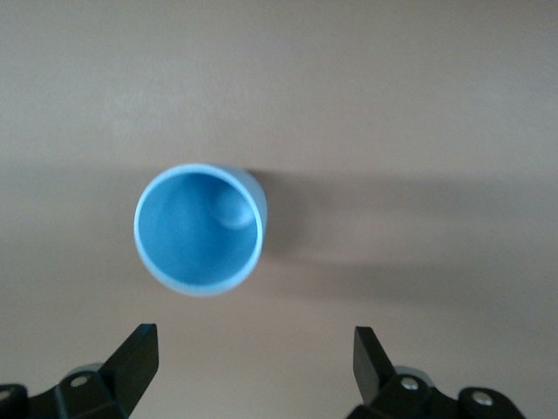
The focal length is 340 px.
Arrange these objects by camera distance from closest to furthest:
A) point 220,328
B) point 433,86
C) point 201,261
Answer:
point 201,261
point 433,86
point 220,328

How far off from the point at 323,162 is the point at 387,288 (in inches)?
5.14

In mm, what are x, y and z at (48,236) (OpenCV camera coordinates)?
(-226, 25, 325)

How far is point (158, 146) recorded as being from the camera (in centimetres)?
29.8

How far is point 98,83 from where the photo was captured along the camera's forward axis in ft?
0.951

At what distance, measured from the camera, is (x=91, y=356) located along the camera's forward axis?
351mm

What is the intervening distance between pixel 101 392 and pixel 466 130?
299 mm

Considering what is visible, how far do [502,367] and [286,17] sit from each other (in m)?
0.374

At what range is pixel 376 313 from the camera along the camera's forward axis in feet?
1.043

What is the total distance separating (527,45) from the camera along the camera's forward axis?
0.857 ft

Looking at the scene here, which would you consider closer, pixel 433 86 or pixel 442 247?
pixel 433 86

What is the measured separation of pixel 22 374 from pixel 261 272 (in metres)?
0.291

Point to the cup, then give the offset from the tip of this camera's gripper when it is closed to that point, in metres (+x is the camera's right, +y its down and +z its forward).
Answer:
(199, 229), offset (-0.056, -0.045, 0.113)

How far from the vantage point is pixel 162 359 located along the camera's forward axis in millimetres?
346

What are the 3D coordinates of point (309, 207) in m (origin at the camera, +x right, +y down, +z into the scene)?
(0.025, -0.003, 0.301)

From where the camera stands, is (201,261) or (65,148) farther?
(65,148)

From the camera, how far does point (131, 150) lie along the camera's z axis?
301mm

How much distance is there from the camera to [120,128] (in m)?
0.297
